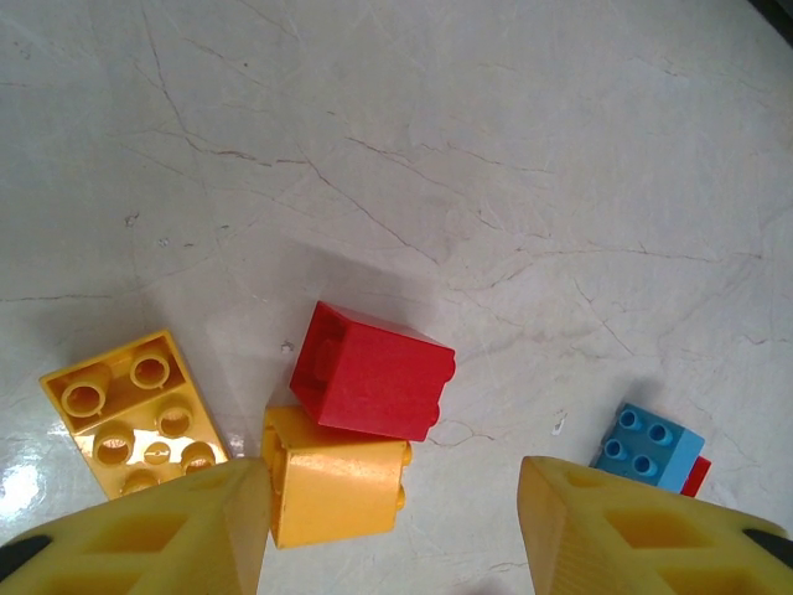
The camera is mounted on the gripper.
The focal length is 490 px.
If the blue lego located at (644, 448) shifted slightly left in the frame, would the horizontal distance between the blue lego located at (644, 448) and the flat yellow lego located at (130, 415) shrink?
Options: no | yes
yes
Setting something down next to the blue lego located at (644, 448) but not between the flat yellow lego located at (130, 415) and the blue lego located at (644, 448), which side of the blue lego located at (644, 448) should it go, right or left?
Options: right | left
right
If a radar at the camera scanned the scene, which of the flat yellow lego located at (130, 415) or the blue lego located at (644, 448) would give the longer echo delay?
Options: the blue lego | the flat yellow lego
the blue lego
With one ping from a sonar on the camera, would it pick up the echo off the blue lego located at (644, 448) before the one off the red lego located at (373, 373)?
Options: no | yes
no
